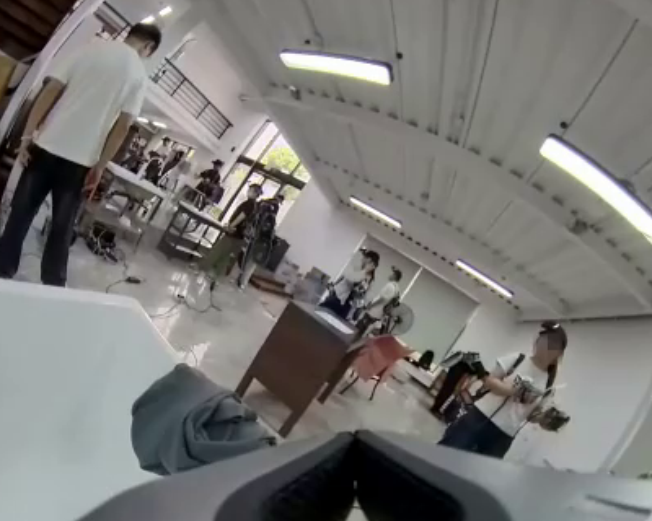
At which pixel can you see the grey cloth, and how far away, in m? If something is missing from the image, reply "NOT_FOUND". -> (199, 419), 0.43 m
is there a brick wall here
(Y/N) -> N
